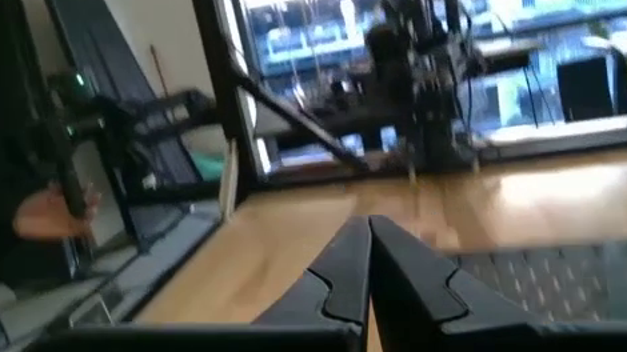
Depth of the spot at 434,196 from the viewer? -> It's about 2.1 ft away.
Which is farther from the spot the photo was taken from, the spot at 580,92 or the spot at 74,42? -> The spot at 580,92 lies farther out.
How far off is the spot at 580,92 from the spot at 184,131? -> Around 10.6 ft, point to point.
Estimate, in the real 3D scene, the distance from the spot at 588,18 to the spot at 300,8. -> Estimated: 7.6 ft.
